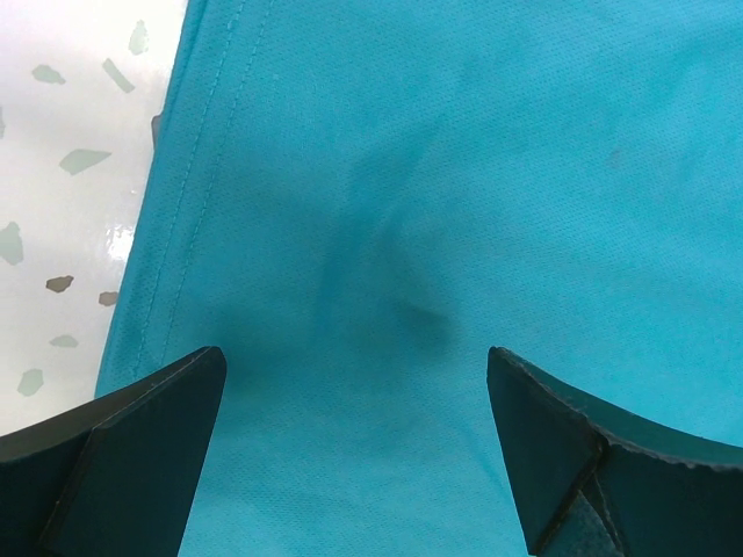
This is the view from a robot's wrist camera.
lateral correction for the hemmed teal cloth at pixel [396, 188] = right
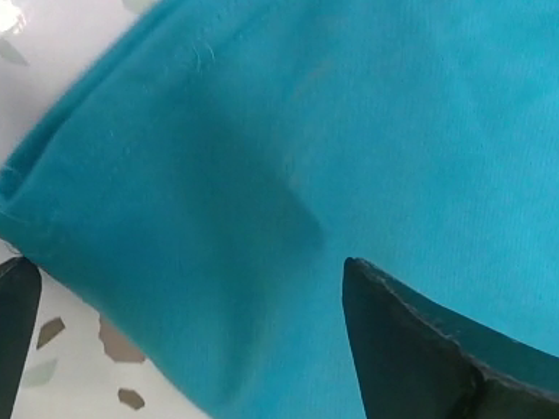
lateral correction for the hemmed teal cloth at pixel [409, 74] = right
